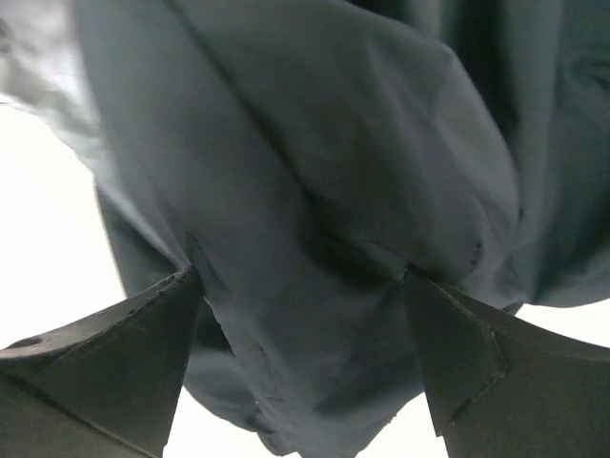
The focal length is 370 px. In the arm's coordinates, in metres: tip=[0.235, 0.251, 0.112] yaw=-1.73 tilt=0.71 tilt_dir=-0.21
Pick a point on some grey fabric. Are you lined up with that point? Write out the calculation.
Grey fabric: at (297, 148)
Where the gripper would land if lowered vertically: (302, 275)
Offset right in the image: about -0.002 m
Offset up in the image: about 0.050 m
Image right, in the arm's axes = (cos(yaw), sin(yaw)) = (cos(-1.73), sin(-1.73)) = (-0.159, -0.987)
Image up, in the arm's axes = (-sin(yaw), cos(yaw)) = (0.987, -0.159)
Move = offset right * image right + offset up * image up = -0.002 * (-0.159, -0.987) + 0.050 * (0.987, -0.159) = (0.050, -0.006) m
Goal = tip + move = (0.235, 0.251) + (0.050, -0.006) = (0.285, 0.245) m
Length of the move = sqrt(0.050^2 + (-0.006)^2) = 0.050 m
Lined up (within 0.02 m)? 0.050 >= 0.02, so no
